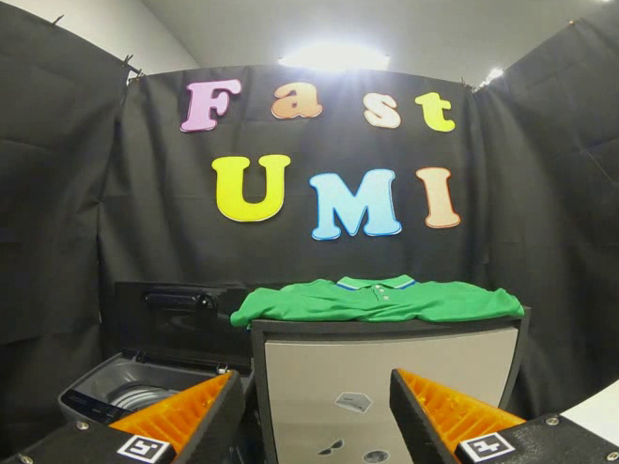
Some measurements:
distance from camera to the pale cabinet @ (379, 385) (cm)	35.3
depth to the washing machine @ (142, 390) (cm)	57.4
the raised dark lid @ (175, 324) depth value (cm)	63.1
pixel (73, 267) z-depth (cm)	87.9
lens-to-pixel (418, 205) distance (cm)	122.1
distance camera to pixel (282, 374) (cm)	35.8
